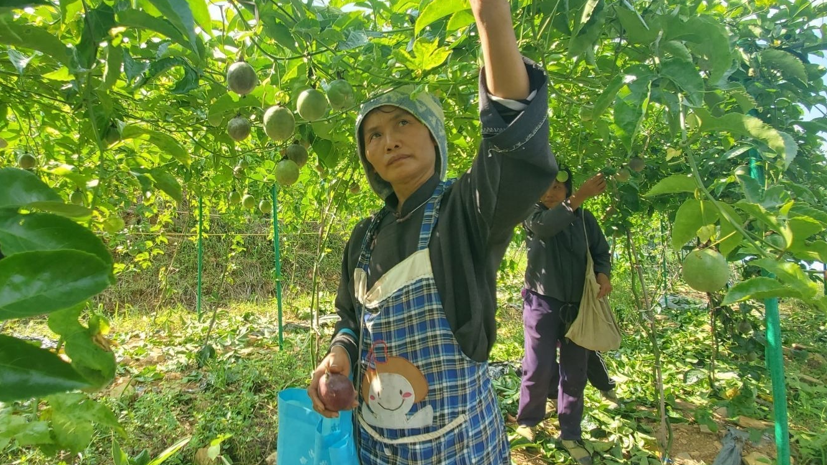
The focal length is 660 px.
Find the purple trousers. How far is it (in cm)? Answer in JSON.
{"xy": [545, 365], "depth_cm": 336.2}
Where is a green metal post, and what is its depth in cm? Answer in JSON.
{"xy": [777, 391], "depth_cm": 237.9}
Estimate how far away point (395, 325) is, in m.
1.60
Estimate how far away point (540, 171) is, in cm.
129.7
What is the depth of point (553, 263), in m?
3.37
